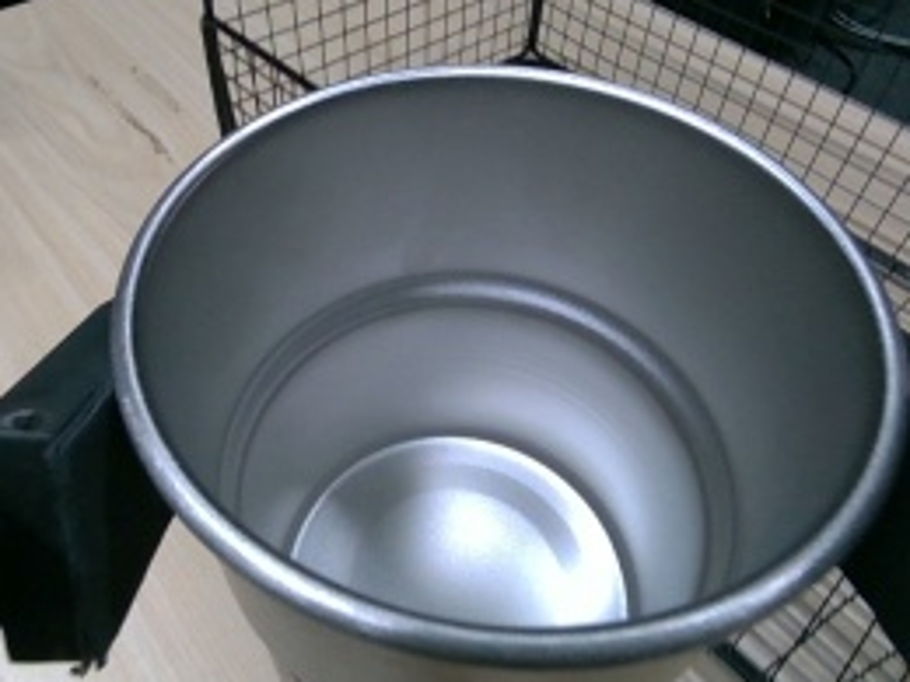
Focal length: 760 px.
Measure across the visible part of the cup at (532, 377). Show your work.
Physical size ≈ 6.6 cm
Opposite edges: (117, 377), (904, 377)
Size in pixels = 904 - 117 = 787 px
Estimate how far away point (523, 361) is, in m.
0.118
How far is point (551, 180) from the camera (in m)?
0.097
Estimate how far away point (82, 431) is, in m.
0.062
